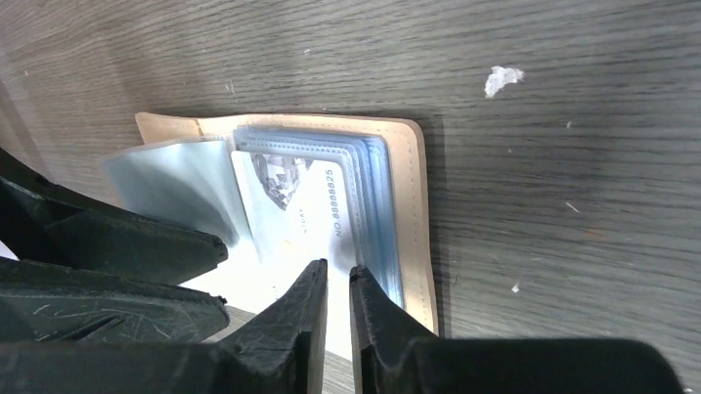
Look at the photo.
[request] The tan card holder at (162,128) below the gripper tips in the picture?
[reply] no
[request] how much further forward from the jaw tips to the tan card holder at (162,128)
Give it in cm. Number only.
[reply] 7.9
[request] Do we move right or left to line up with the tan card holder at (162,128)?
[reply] left
